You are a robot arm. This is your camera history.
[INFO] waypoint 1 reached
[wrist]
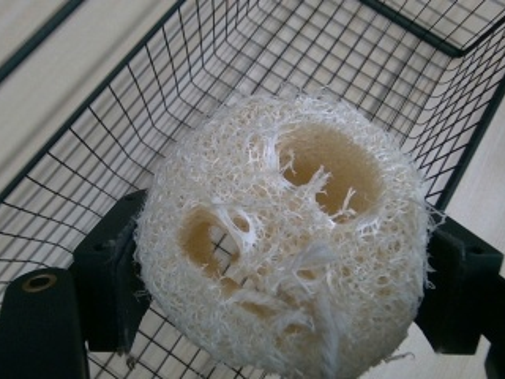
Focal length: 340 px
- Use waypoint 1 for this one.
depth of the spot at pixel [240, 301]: 6.3 cm
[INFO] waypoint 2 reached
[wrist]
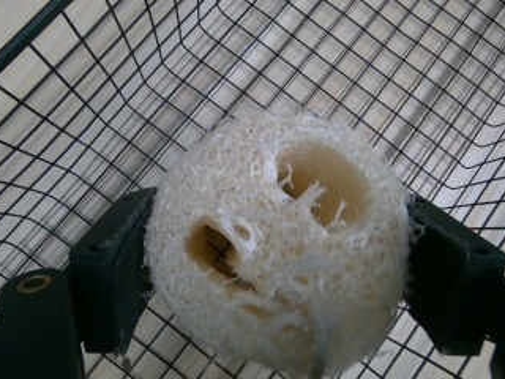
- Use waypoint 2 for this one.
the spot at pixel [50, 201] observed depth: 14.9 cm
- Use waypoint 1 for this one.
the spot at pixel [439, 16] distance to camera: 26.7 cm
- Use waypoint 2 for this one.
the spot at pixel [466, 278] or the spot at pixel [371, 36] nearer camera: the spot at pixel [466, 278]
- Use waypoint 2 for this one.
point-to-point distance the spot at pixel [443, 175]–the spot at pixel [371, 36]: 8.0 cm
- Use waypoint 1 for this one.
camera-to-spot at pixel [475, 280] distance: 7.1 cm
